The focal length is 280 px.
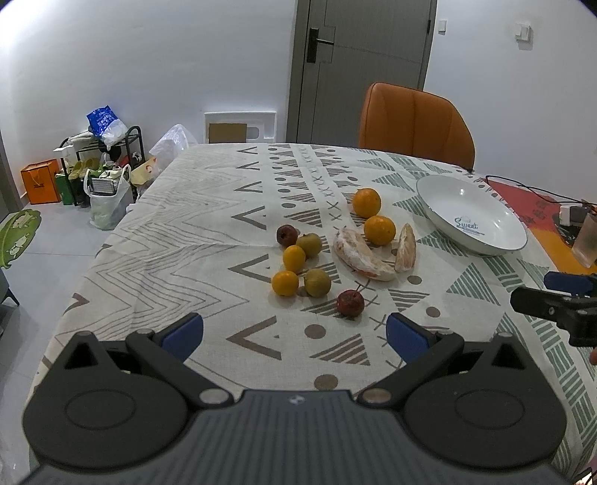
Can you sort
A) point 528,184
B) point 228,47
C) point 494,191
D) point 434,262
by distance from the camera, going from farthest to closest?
point 228,47 > point 528,184 > point 494,191 > point 434,262

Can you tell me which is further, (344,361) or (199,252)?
(199,252)

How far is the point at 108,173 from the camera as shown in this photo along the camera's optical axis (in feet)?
4.367

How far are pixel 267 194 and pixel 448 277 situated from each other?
266mm

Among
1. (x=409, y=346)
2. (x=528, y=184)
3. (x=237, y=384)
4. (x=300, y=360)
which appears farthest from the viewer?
(x=528, y=184)

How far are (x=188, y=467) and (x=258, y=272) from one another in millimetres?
244

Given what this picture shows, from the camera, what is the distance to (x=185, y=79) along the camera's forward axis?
1.377 metres

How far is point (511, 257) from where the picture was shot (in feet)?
1.119

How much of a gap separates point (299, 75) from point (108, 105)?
1294mm

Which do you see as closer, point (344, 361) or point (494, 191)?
point (344, 361)

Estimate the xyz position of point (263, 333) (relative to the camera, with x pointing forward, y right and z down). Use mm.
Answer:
(223, -27, 70)

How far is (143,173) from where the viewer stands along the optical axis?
1.482 m

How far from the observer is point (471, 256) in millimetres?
328

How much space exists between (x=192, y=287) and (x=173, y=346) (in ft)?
0.521

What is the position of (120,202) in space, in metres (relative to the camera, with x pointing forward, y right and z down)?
(1.410, -1.058, -0.285)

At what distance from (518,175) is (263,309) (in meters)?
1.205

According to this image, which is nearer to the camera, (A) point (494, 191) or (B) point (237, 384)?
(B) point (237, 384)

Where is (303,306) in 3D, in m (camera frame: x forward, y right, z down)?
(0.249, 0.006, 0.051)

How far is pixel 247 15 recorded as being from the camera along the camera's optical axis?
3.826 feet

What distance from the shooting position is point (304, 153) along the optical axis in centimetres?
53.5

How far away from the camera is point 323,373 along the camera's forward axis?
0.199m

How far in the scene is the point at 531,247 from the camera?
1.179ft

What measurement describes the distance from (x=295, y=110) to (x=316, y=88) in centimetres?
19.5
